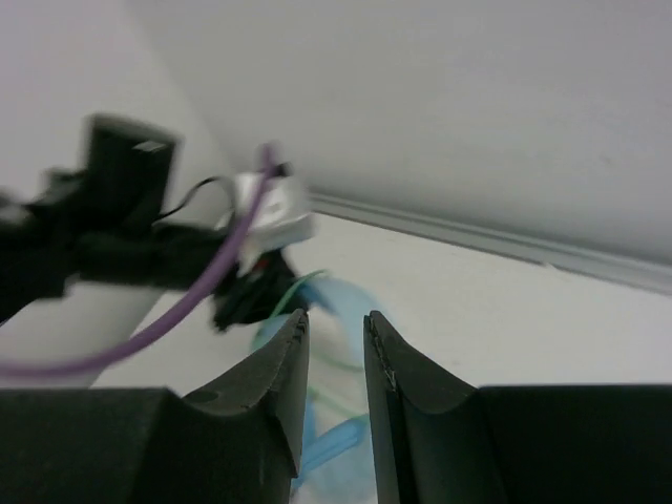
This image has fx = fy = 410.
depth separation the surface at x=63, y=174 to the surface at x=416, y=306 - 0.332 metres
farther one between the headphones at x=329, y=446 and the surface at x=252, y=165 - the surface at x=252, y=165
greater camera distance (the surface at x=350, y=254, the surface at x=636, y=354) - the surface at x=350, y=254
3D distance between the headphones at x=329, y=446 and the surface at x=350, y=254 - 0.427 metres
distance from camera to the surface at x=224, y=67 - 0.740 metres
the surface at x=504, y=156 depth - 0.565 metres
